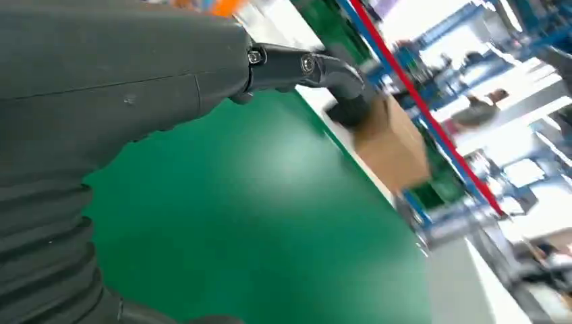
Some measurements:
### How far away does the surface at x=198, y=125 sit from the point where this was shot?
36.5 centimetres

